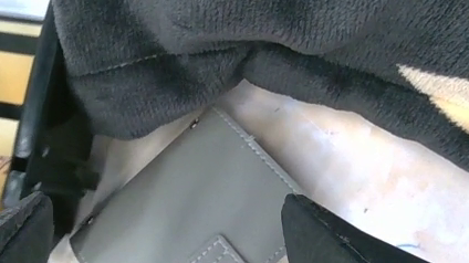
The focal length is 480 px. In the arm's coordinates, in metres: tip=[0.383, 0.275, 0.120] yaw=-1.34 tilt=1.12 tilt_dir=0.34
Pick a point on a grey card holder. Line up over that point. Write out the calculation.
Grey card holder: at (187, 237)
Where the gripper would land: (206, 223)
Gap right in the image ~ -0.009 m
Gap up in the image ~ -0.006 m
Image right, in the arm's axes = (cos(yaw), sin(yaw)) = (cos(-1.34), sin(-1.34)) = (0.229, -0.973)
Image up, in the arm's axes = (-sin(yaw), cos(yaw)) = (0.973, 0.229)
Move = gap right * image right + gap up * image up = -0.009 * (0.229, -0.973) + (-0.006) * (0.973, 0.229) = (-0.008, 0.007) m
Goal = tip + move = (0.383, 0.275) + (-0.008, 0.007) = (0.375, 0.282) m
Distance to move = sqrt((-0.008)**2 + 0.007**2) = 0.011 m
Lined up already (within 0.02 m)? 0.011 < 0.02, so yes
